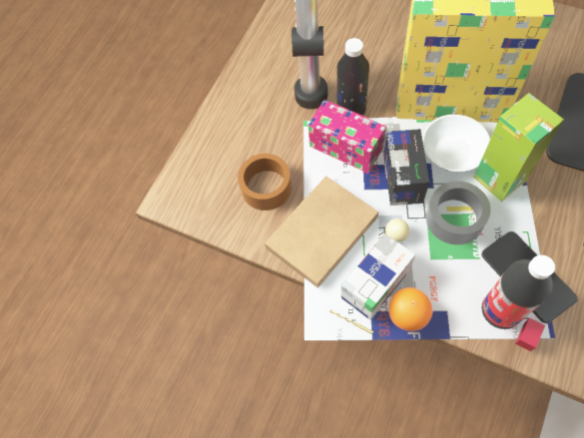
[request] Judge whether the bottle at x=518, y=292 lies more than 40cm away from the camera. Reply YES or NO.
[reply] YES
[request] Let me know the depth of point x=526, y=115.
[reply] around 91.7cm
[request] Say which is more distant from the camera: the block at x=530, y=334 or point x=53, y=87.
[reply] point x=53, y=87
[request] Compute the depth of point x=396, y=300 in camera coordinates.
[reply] around 95.1cm
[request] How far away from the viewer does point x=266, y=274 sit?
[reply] around 192.1cm
